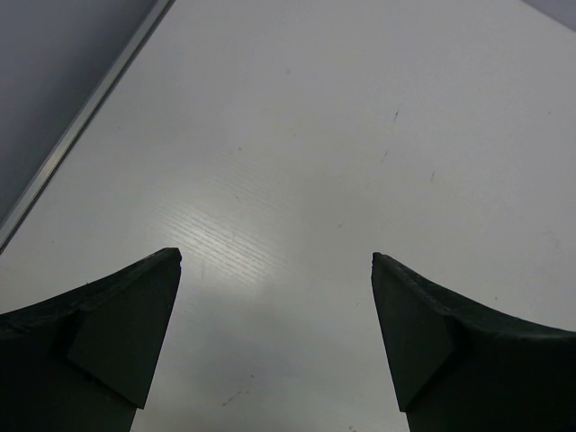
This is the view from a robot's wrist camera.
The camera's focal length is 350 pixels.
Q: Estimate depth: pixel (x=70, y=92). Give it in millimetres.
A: Approximately 383 mm.
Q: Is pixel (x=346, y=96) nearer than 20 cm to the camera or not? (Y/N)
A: N.
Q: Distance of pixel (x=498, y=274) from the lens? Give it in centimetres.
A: Approximately 41.7 cm.
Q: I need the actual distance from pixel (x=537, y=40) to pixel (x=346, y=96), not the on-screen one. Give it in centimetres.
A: Approximately 30.7 cm.
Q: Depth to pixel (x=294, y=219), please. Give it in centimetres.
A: Approximately 38.7 cm.
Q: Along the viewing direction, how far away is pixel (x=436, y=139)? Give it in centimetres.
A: Approximately 43.6 cm.
